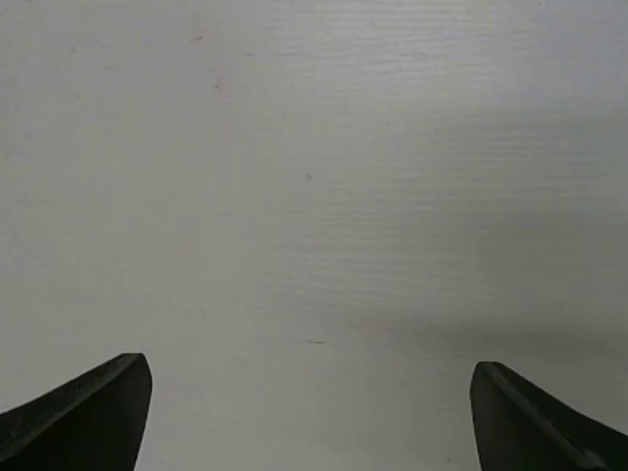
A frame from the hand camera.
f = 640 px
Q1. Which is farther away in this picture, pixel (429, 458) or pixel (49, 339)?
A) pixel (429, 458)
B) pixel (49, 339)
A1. B)

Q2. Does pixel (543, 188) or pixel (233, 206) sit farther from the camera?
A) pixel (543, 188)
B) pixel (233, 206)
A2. B)

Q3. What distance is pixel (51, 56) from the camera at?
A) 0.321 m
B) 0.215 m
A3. A)

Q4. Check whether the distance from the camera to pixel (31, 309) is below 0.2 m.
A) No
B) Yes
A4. A)

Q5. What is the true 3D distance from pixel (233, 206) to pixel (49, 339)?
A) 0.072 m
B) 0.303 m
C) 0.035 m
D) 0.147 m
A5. D)

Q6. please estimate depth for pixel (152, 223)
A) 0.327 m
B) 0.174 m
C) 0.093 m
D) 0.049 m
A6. A)

